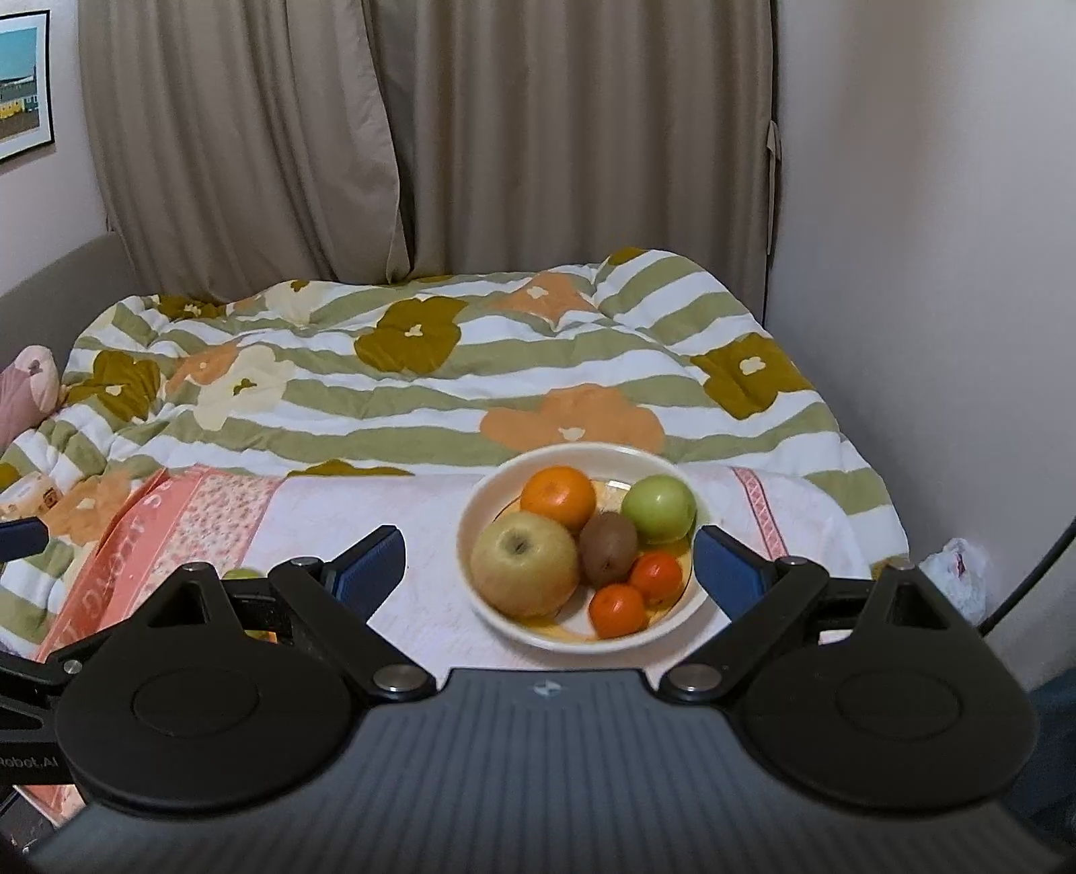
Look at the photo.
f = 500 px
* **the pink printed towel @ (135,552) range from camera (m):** 0.366
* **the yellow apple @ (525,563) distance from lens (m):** 0.303
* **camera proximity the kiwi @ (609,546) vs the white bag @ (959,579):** kiwi
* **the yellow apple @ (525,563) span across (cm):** 7.3
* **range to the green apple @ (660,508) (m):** 0.349
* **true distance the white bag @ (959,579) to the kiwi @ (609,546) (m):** 0.681
